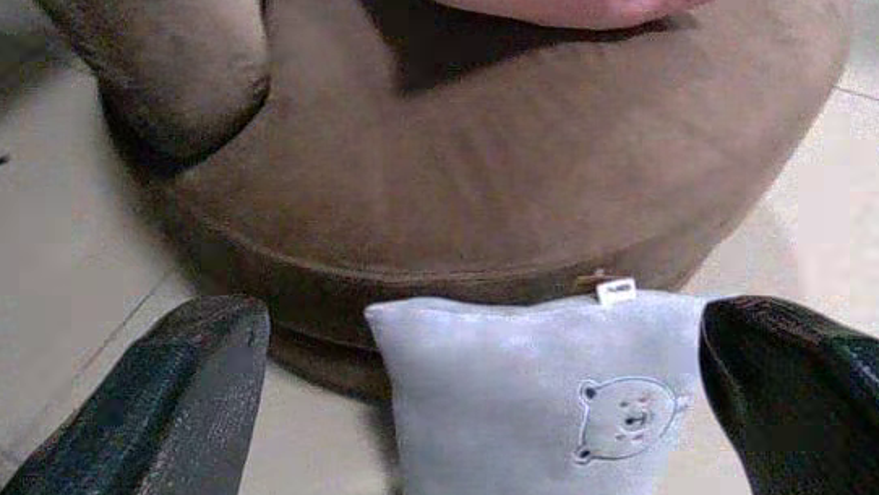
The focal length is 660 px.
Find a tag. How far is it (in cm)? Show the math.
Location: (613, 292)
Opposite edges: (597, 297), (636, 285)
Apparent size = sqrt((636 - 597)**2 + (297 - 285)**2) = 41 px
True size ~ 3.0 cm
Distance from the camera = focal length * true size / apparent size = 660 * 3.0 / 41 = 48.3 cm
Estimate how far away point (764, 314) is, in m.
0.090
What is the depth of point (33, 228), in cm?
95.3
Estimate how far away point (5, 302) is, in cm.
89.3
